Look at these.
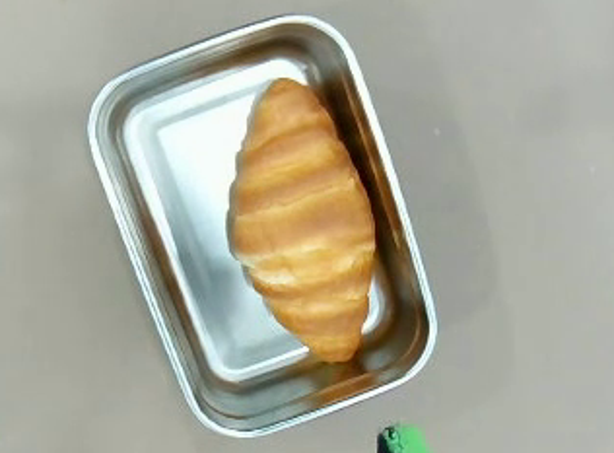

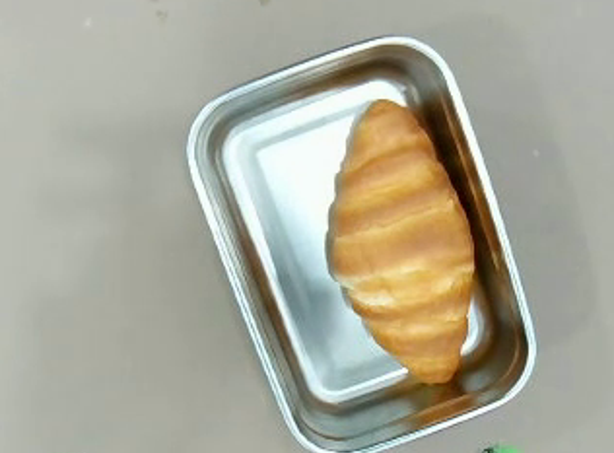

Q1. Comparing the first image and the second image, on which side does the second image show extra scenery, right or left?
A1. left

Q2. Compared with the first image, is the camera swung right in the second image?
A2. no

